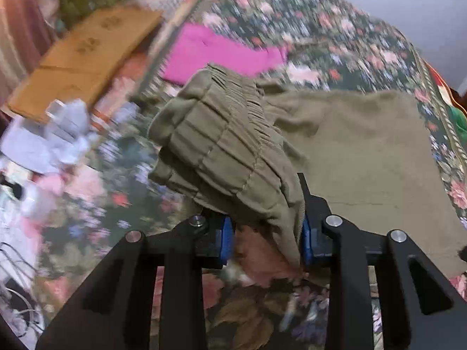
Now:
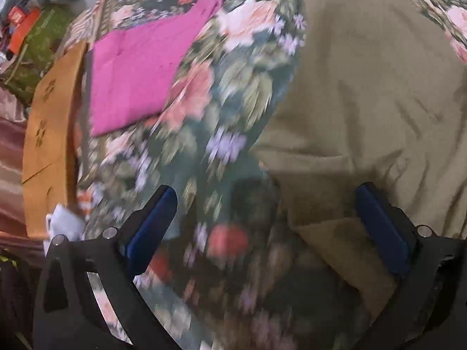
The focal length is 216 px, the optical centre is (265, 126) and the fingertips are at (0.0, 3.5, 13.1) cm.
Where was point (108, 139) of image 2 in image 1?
[169, 86]
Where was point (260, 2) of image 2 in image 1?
[312, 69]
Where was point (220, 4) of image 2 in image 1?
[285, 59]
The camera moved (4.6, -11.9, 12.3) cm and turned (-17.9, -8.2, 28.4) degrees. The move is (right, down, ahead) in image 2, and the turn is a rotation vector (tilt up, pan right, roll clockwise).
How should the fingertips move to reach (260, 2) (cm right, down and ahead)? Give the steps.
Same point in image 1: (312, 69)
Lens distortion: too large to triangulate
Depth ≈ 15.3 cm
Right of the camera ≈ -0.5 cm
Down from the camera ≈ -10.0 cm
Offset = (right, down, depth) - fingertips = (-0.5, -10.0, 15.3) - (0.0, 3.5, 13.1) = (-0.5, -13.5, 2.2) cm
Would closing now pinch that exact spot? no
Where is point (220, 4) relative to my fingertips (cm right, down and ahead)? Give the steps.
Same point in image 1: (285, 59)
Lens distortion: too large to triangulate
Depth ≈ 23.1 cm
Right of the camera ≈ -5.5 cm
Down from the camera ≈ -15.0 cm
Offset = (right, down, depth) - fingertips = (-5.5, -15.0, 23.1) - (0.0, 3.5, 13.1) = (-5.5, -18.5, 10.0) cm
Would closing now pinch that exact spot? no
